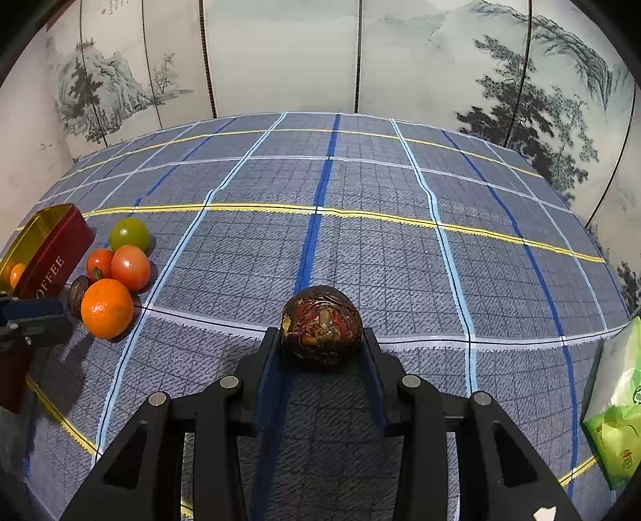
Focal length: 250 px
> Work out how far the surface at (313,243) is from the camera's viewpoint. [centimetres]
17.4 cm
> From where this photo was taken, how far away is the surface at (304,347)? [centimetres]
10.1 cm
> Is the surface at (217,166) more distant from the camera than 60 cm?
no
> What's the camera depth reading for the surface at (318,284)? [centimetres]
15.0 cm
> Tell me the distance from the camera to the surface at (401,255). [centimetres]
16.6 cm
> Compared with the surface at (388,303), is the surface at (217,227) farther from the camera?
yes
